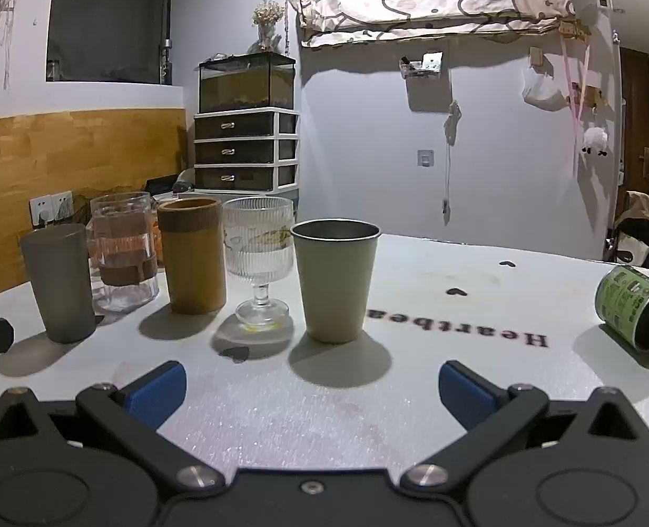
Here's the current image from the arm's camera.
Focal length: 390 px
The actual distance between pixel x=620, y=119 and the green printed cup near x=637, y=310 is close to 1.059 metres.
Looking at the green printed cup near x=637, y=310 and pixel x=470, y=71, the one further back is pixel x=470, y=71.
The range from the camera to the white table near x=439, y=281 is 0.513 metres.
